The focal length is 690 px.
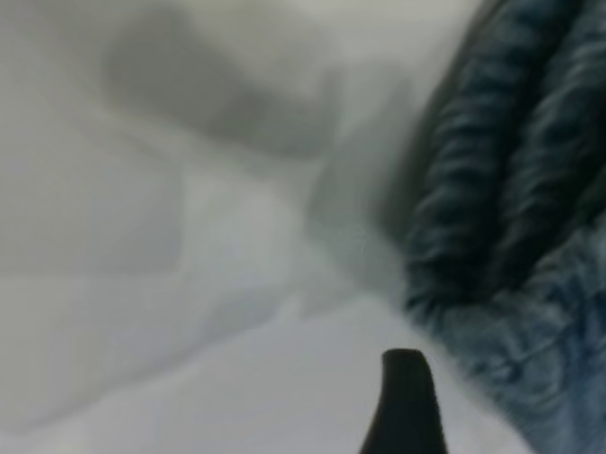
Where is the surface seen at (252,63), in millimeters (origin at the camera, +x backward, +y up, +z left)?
(-122, 29, 9)

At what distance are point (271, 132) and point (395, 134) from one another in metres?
0.030

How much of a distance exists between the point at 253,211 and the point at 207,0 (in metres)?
0.040

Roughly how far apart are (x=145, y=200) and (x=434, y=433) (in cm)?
6.4

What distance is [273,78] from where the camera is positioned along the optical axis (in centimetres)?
12.5

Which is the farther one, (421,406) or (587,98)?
(587,98)

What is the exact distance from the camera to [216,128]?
0.124 metres

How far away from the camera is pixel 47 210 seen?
0.379ft

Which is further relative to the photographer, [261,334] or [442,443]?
[261,334]

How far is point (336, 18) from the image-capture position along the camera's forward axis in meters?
0.127

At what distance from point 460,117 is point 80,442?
0.106 metres

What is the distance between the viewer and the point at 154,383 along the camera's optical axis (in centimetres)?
14.1

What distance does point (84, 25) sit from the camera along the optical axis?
0.107 m

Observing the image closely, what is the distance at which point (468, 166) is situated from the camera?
0.522 feet

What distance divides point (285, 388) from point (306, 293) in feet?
0.083

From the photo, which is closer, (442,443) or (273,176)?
(442,443)

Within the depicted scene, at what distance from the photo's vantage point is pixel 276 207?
0.138m

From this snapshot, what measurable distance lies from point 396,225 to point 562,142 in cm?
4.2

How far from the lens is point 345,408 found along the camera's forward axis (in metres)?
0.175

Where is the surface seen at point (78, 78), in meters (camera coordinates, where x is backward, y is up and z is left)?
(-0.109, 0.023, 0.035)

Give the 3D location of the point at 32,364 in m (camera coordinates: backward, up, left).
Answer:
(-0.126, -0.025, 0.049)
